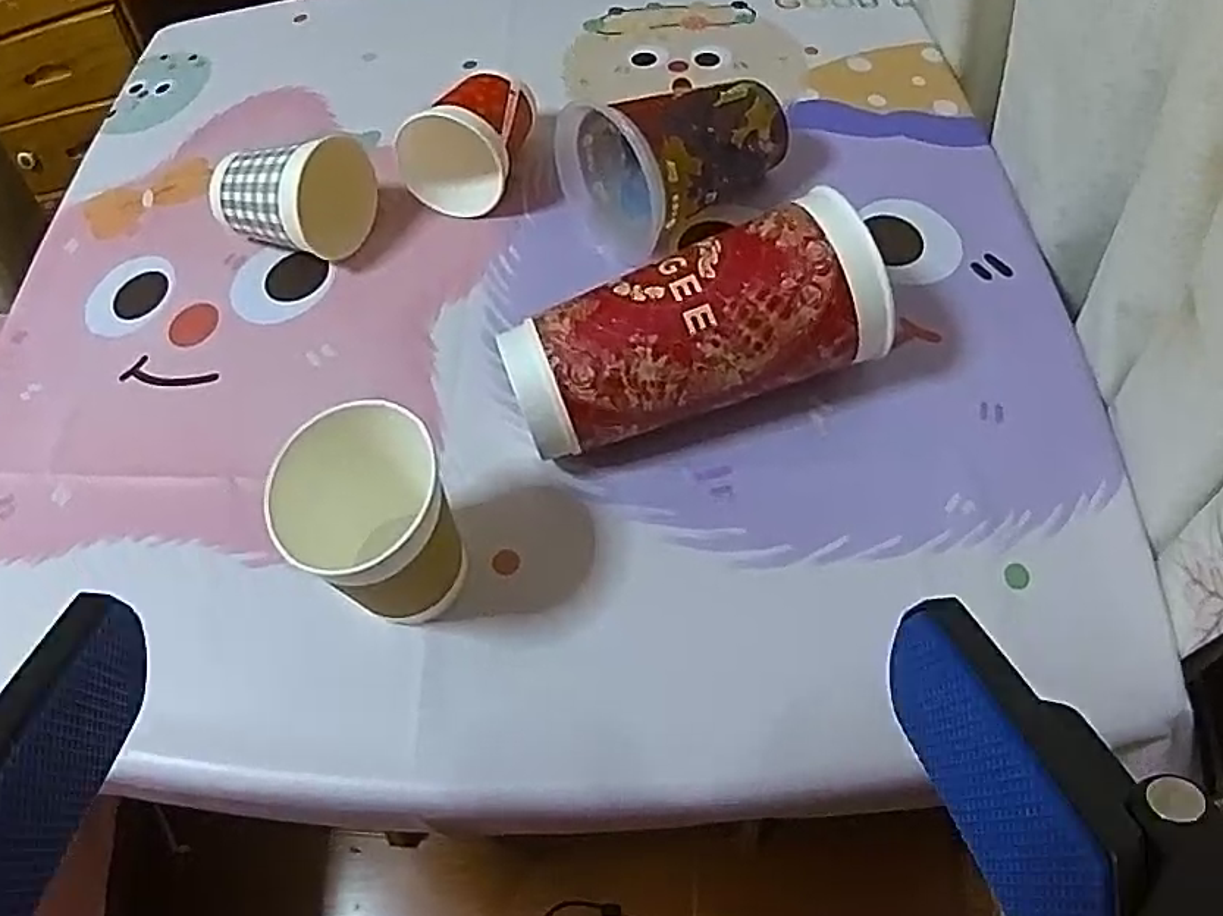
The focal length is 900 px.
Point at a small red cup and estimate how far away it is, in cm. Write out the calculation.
Location: (460, 147)
Edge pixels: (431, 207), (489, 72)
Span in pixels = √((489 - 431)² + (207 - 72)²) = 147 px
Physical span ≈ 10.5 cm
Depth = focal length · physical span / span in pixels = 900 · 10.5 / 147 = 64.3 cm
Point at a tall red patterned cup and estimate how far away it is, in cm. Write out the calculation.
Location: (777, 300)
Edge pixels: (523, 412), (880, 257)
Span in pixels = √((880 - 523)² + (412 - 257)²) = 389 px
Physical span ≈ 19.2 cm
Depth = focal length · physical span / span in pixels = 900 · 19.2 / 389 = 44.4 cm
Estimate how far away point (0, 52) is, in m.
1.480
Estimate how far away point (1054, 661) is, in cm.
35.4
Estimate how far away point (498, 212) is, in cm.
61.8
